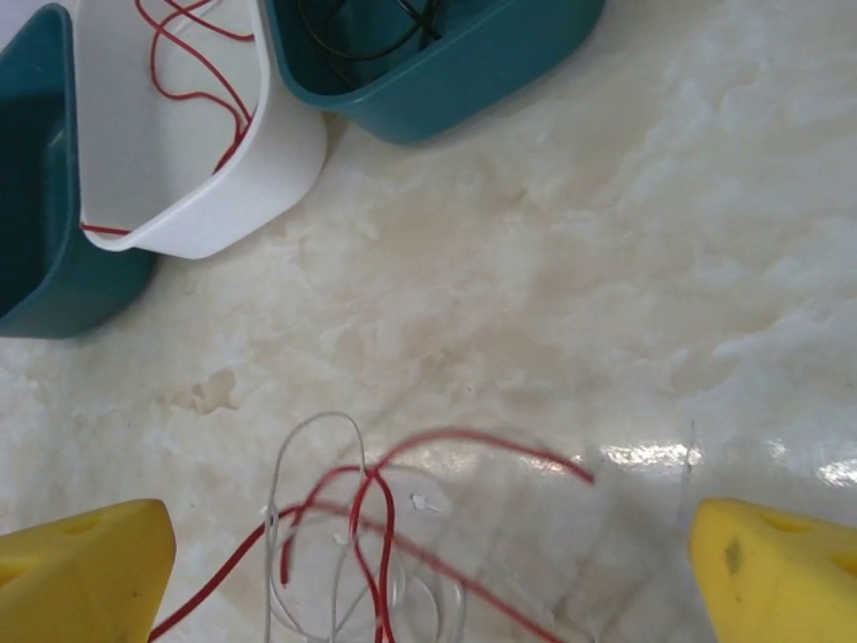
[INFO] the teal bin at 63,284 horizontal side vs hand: left
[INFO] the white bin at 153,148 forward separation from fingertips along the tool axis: 34cm
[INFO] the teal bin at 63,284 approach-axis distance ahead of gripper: 24cm
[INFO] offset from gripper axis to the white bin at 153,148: left: 20cm and up: 2cm
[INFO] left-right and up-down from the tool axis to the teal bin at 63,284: left: 23cm and down: 5cm
